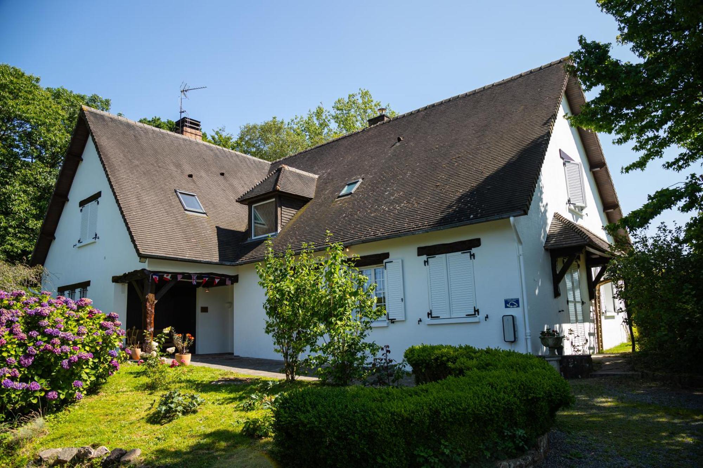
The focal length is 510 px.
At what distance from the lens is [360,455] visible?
4.82 m

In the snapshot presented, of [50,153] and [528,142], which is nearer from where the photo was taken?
[528,142]

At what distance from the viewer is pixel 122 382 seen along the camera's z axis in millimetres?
10445

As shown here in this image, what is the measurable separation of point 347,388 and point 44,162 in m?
26.5

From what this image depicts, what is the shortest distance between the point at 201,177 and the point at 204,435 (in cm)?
1443

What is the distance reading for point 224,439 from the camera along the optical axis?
263 inches

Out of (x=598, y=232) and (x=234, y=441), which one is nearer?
(x=234, y=441)

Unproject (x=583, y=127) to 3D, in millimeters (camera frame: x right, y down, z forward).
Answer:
(4977, -2276, 10852)

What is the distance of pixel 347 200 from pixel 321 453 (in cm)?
1172

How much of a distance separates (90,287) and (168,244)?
4.26 meters

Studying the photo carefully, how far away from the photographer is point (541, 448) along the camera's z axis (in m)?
5.84

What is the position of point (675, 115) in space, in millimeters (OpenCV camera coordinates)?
(6247, -2294, 9773)

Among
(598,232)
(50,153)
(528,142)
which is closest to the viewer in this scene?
(528,142)

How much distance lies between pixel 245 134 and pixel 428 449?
36.5m

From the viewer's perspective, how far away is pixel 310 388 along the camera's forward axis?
6191mm

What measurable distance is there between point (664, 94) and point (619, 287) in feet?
14.7

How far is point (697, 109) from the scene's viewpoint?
962 centimetres

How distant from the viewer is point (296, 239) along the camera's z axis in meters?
15.6

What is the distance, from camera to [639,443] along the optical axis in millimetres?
6297

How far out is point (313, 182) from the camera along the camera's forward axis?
739 inches

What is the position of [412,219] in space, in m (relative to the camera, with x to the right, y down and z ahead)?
(1.57, -0.36, 12.95)

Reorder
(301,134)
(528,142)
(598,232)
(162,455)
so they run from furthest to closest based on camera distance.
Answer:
1. (301,134)
2. (598,232)
3. (528,142)
4. (162,455)

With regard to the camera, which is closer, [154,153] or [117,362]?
[117,362]
